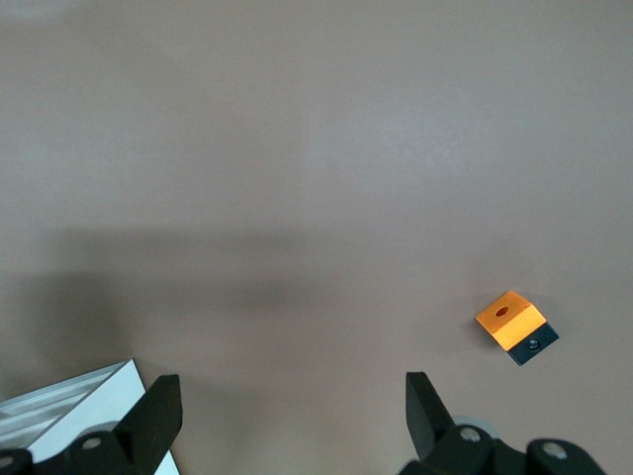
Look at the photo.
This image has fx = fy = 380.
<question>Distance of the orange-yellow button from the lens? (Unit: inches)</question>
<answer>21.3 in</answer>
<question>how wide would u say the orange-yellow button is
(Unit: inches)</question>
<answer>2.8 in</answer>
